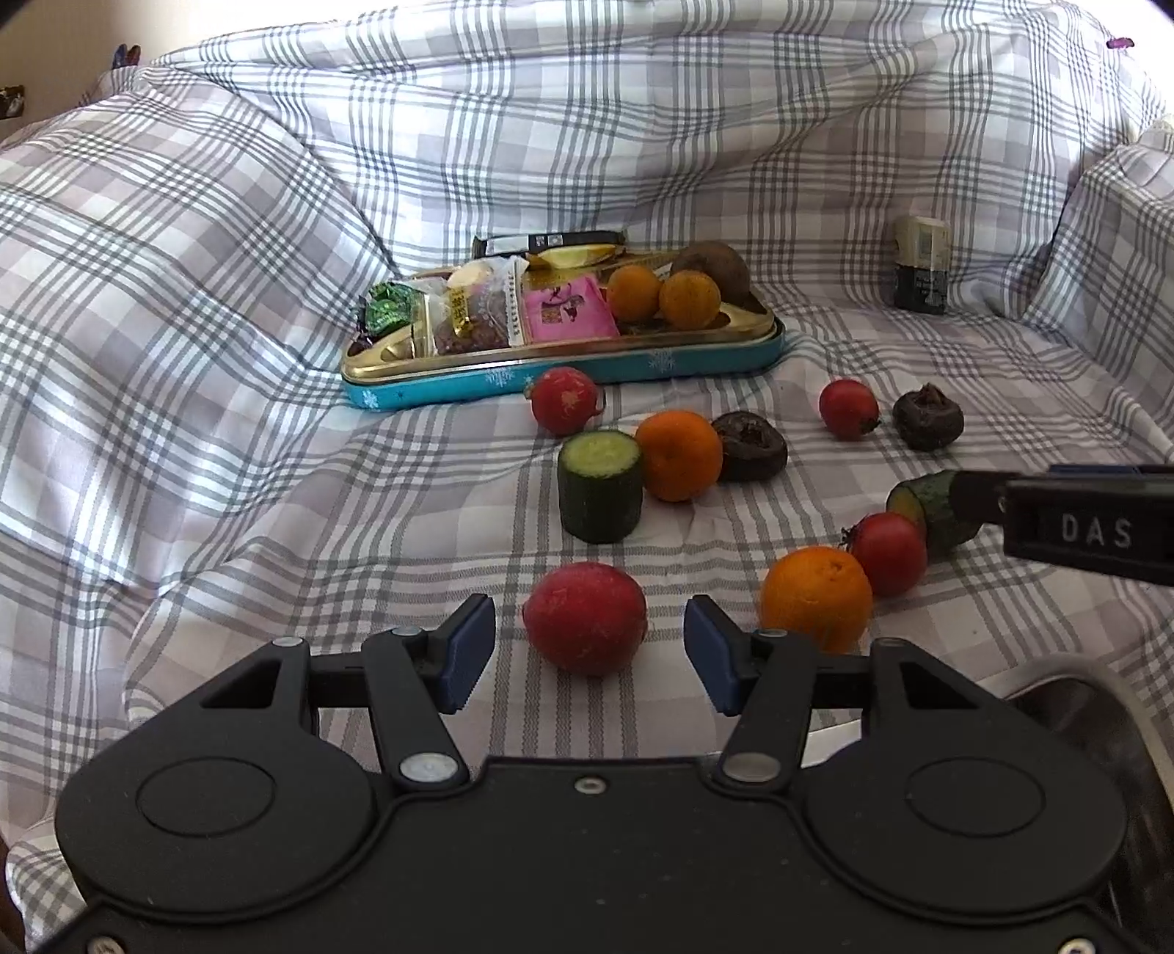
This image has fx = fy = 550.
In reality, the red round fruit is 3.9 cm wide.
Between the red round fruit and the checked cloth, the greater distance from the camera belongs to the checked cloth.
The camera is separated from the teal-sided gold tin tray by 32.0 cm.
